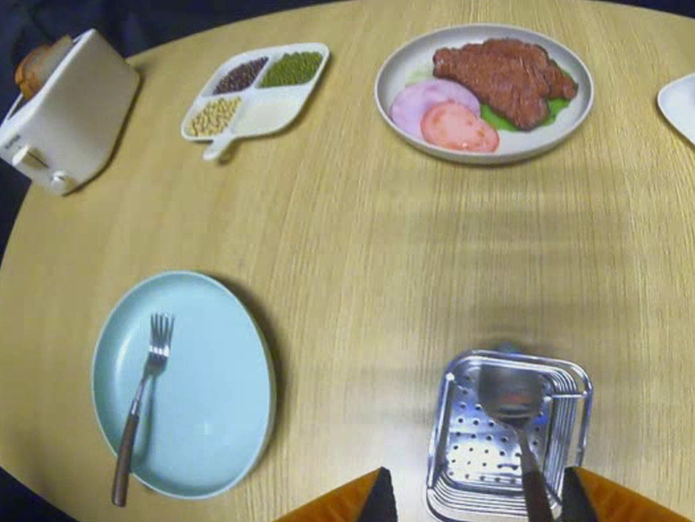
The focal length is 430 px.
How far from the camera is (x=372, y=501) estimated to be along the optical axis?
119 millimetres

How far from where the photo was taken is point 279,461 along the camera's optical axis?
0.304 m

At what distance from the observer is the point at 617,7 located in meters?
0.389

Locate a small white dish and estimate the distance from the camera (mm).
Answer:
[691, 106], 301 mm

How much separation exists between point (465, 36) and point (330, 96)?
0.157 m

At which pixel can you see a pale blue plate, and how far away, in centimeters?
[212,406], 33.1 centimeters

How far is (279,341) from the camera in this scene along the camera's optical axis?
0.341 m

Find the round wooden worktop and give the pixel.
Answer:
[681,274]

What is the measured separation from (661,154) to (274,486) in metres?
0.460

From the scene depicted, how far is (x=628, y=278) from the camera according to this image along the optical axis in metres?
0.272

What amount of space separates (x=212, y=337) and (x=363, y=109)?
0.277 meters

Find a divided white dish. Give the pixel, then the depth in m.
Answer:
(272,111), 0.426 m

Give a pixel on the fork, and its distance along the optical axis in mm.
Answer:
(139,406), 338 mm

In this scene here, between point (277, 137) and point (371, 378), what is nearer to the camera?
point (371, 378)

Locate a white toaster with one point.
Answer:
(73, 114)

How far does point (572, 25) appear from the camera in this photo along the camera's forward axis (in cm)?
39.0

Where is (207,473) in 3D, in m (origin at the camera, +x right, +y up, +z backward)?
(-0.130, -0.190, -0.307)

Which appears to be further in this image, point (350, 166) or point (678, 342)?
point (350, 166)

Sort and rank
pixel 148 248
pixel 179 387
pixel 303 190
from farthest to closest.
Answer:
pixel 148 248 > pixel 303 190 > pixel 179 387

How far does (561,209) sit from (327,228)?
0.192m

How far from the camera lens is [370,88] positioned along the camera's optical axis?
0.420 metres

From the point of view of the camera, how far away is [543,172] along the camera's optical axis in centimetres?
32.6

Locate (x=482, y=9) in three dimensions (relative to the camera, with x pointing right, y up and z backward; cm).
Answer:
(13.4, 36.3, -43.6)
